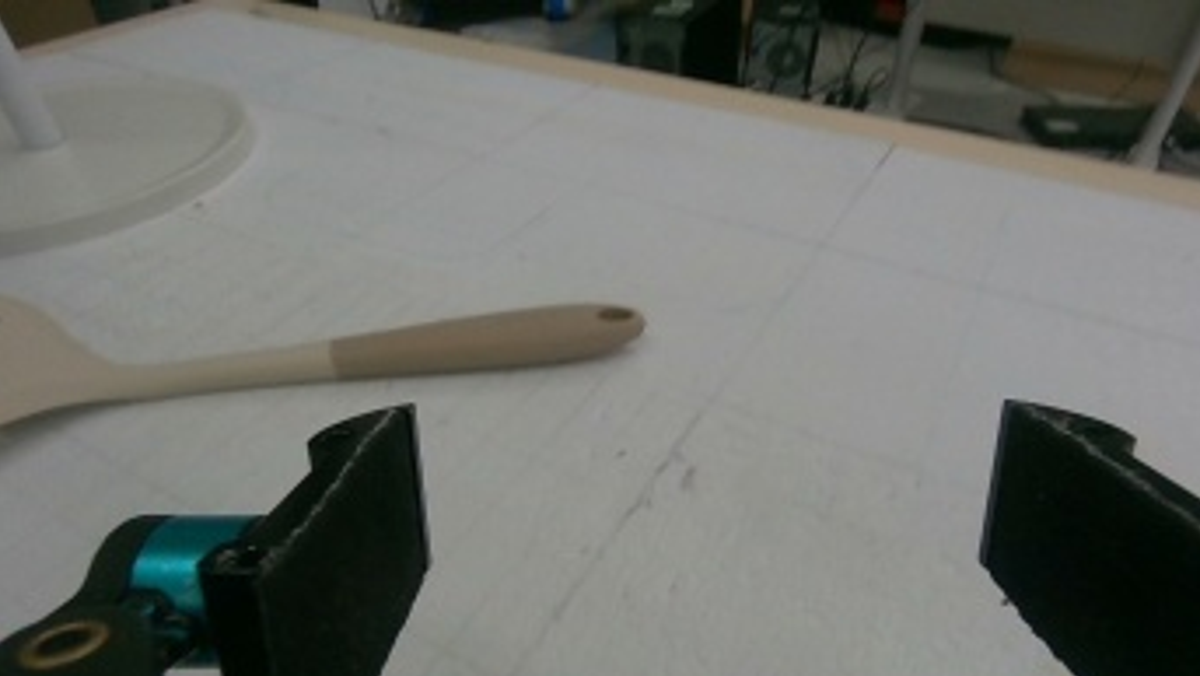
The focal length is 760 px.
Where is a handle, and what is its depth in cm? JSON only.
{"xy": [579, 330], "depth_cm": 28.3}
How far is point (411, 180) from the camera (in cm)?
40.7
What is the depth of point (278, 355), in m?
0.282
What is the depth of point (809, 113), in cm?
47.2
